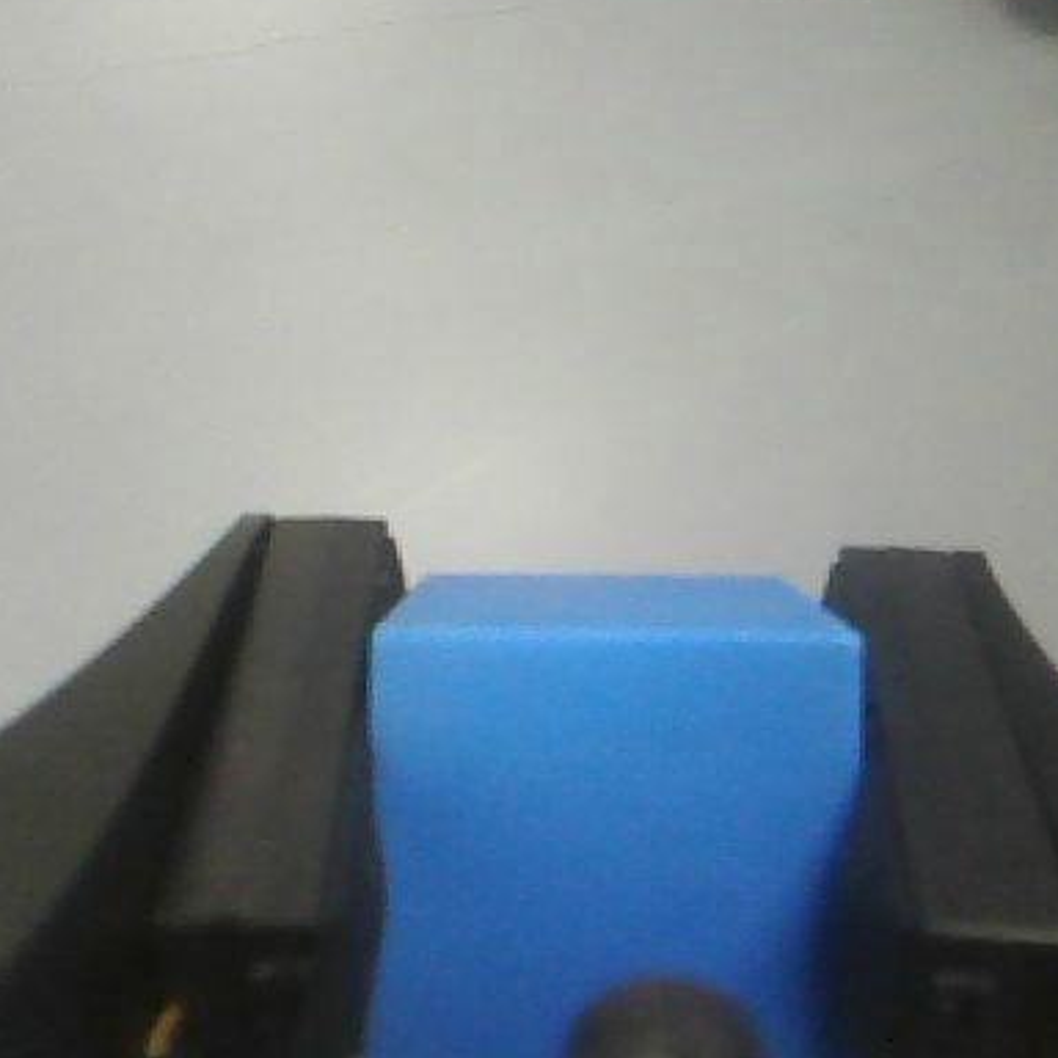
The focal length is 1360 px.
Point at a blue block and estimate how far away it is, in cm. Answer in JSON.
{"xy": [621, 759], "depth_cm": 9.8}
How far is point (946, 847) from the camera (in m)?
0.080
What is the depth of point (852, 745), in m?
0.096
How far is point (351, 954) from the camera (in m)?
0.089
